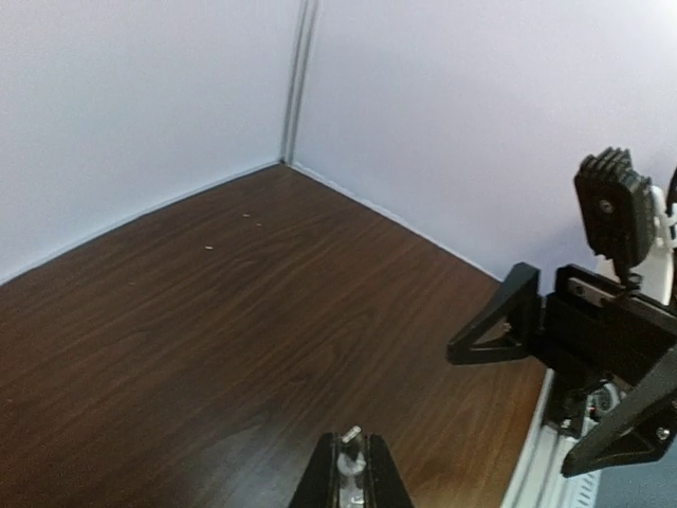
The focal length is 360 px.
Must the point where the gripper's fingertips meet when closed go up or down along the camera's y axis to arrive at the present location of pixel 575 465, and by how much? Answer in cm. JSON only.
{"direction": "down", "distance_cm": 2.5}

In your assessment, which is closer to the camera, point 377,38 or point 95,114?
point 95,114

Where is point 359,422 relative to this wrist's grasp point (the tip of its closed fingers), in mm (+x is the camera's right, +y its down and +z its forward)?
(12, 123, 276)

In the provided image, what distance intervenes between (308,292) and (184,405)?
9.43 inches

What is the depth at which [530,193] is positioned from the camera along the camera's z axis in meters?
0.572

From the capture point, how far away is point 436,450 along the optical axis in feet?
1.163

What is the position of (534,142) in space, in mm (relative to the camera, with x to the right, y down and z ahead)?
(322, -210, 530)

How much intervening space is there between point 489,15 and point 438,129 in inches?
9.43

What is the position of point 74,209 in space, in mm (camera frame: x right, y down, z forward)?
(-445, -91, 460)

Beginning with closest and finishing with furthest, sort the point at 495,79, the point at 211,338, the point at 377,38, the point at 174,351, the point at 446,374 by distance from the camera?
the point at 174,351 → the point at 211,338 → the point at 446,374 → the point at 495,79 → the point at 377,38

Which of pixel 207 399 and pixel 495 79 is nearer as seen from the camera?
pixel 207 399

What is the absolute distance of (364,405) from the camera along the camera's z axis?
38.7 centimetres

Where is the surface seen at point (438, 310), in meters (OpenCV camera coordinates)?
(0.141, 0.071, 0.534)

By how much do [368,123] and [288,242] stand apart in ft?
1.044

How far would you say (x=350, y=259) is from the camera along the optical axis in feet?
1.938

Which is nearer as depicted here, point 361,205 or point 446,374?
point 446,374

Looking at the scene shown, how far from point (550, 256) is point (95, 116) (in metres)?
0.820

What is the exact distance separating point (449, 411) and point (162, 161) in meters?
0.617

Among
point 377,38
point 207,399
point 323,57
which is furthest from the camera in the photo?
point 323,57

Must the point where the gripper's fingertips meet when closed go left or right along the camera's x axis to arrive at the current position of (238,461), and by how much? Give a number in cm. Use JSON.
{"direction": "left", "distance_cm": 10.9}

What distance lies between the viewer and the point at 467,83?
0.555 metres

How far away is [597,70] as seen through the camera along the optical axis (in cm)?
41.3

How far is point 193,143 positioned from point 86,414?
509 millimetres

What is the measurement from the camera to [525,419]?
400mm

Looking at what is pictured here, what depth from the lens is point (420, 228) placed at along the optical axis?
70.6cm

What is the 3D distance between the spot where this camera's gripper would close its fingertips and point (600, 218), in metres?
0.149

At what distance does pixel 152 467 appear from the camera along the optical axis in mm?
277
